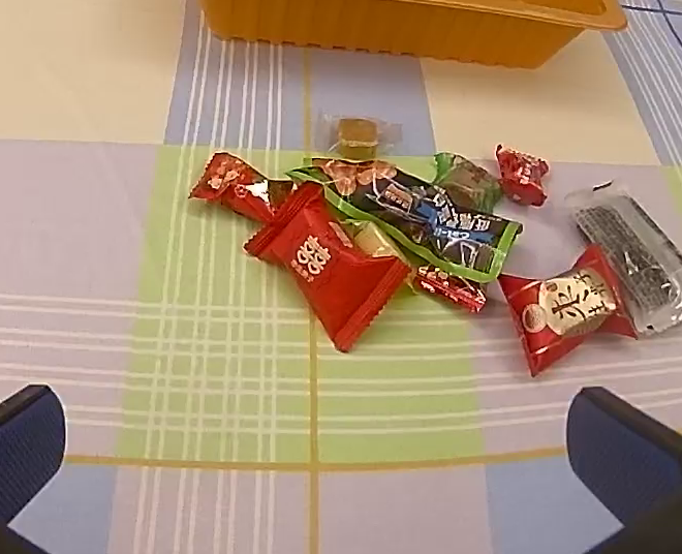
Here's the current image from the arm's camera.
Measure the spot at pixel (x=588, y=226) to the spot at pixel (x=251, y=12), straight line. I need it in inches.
8.8 inches
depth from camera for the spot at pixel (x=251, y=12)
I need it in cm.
42.6 centimetres
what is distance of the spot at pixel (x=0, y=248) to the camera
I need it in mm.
342 millimetres
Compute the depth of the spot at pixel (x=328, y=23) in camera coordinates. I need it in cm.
43.7 centimetres
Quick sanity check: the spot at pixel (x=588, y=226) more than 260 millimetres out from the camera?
yep
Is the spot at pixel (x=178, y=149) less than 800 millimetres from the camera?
yep
